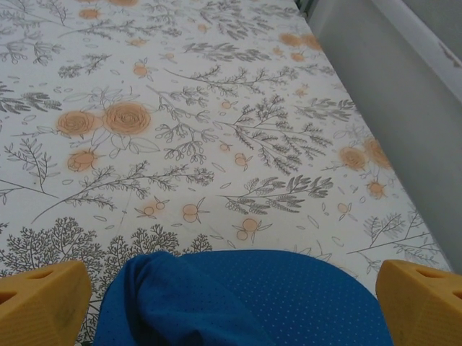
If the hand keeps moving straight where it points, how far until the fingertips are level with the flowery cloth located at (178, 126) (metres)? 0.183
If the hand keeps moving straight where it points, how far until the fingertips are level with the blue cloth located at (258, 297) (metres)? 0.046
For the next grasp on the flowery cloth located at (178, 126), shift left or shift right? left
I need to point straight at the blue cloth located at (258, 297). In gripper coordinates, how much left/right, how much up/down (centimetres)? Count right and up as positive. 1.5, -6.5
